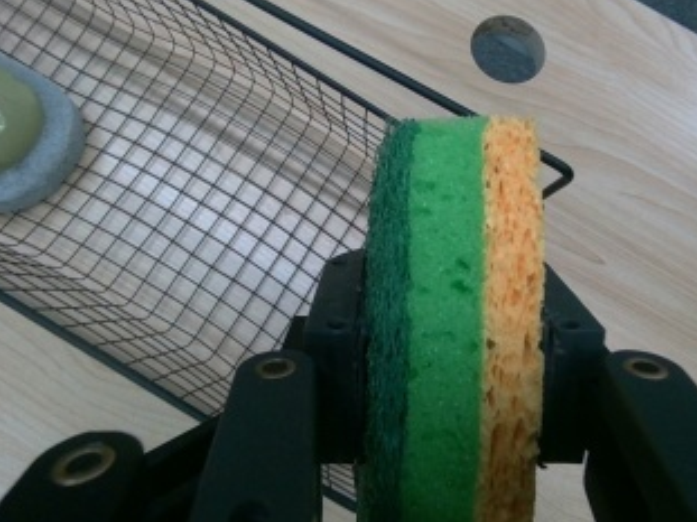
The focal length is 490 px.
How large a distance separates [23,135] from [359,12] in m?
0.202

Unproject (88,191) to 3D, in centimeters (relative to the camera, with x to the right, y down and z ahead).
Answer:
(-14.3, -3.9, 28.2)

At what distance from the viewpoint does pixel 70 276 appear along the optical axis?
0.893ft

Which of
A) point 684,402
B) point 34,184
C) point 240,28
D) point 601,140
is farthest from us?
point 601,140

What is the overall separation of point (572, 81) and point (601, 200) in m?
0.081

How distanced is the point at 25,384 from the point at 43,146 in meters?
0.122

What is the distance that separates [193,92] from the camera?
29.4 centimetres

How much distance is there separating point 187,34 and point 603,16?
0.890 ft

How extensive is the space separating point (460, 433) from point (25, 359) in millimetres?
269

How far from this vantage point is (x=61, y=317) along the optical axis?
0.881 feet

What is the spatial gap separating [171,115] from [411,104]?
0.142 meters

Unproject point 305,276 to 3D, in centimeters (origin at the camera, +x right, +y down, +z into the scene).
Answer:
(-2.3, 0.9, 27.4)

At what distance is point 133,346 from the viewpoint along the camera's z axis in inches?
10.44

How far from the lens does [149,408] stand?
26.0 cm

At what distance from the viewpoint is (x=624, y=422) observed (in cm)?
6.0

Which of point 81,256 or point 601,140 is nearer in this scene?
point 81,256

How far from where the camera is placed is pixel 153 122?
0.290m

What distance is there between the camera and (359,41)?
30.5 centimetres

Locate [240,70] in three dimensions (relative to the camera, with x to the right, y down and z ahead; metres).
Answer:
(-0.064, -0.115, 0.298)

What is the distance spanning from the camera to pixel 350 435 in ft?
0.258

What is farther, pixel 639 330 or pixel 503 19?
pixel 503 19

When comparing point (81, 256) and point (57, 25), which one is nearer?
point (81, 256)

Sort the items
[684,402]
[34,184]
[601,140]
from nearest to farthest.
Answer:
[684,402], [34,184], [601,140]
